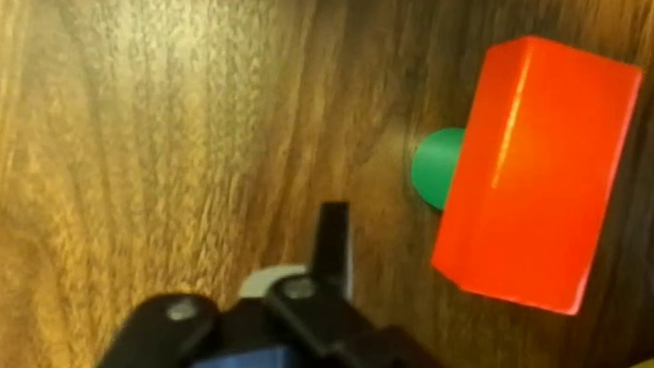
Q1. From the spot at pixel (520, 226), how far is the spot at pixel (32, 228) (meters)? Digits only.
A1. 0.157

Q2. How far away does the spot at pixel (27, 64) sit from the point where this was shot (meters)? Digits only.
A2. 0.228

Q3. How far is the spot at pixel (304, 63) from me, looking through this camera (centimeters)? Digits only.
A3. 23.7

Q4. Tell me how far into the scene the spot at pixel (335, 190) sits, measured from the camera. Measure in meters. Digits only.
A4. 0.242

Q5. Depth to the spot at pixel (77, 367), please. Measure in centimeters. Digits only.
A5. 23.9

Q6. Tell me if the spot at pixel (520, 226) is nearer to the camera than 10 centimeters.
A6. No

